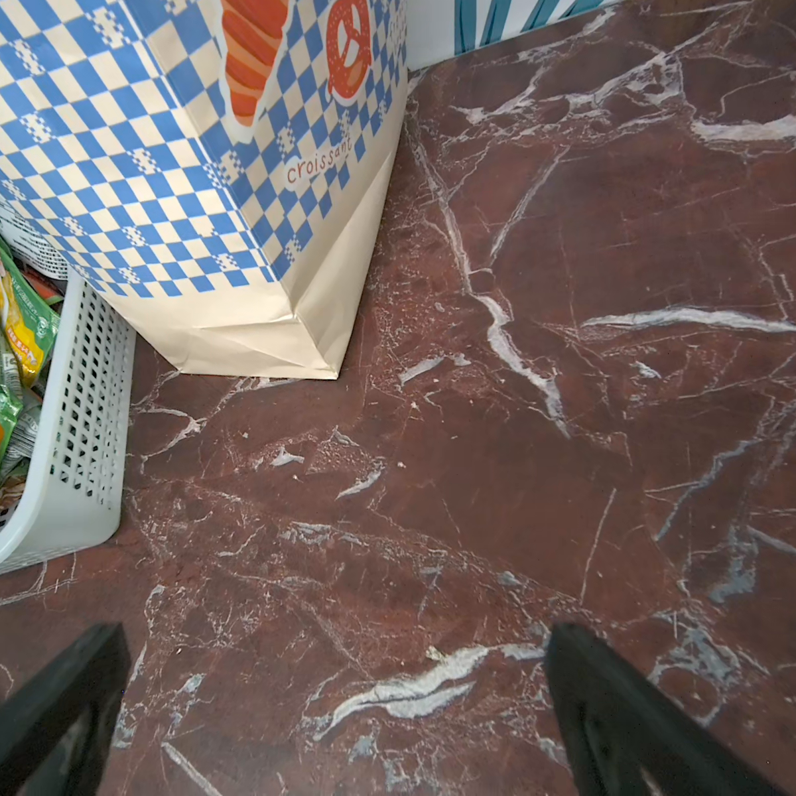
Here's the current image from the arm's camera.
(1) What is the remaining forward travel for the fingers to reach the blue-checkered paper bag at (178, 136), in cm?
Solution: 15.6 cm.
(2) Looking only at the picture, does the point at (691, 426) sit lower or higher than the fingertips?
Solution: Higher.
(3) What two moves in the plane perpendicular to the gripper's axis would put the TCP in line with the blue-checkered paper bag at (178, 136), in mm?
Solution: Left by 69 mm / up by 93 mm.
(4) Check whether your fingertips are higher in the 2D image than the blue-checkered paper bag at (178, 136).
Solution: No.
